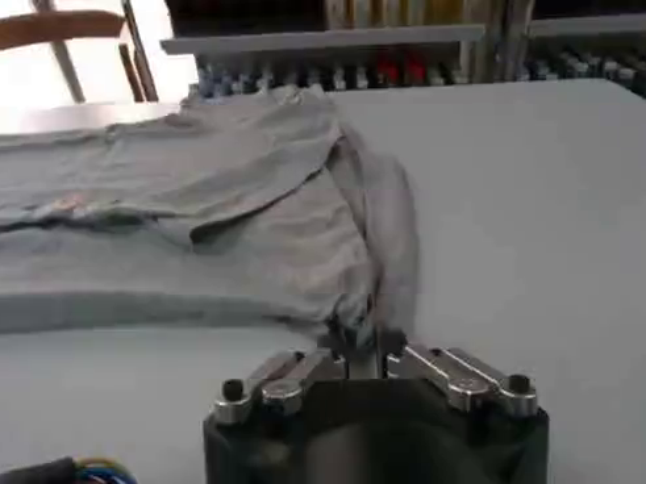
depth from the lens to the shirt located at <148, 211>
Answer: 34.2 centimetres
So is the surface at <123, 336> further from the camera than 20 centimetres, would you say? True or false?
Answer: true
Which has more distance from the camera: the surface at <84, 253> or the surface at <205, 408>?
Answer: the surface at <84, 253>
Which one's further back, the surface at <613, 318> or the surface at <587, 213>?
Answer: the surface at <587, 213>
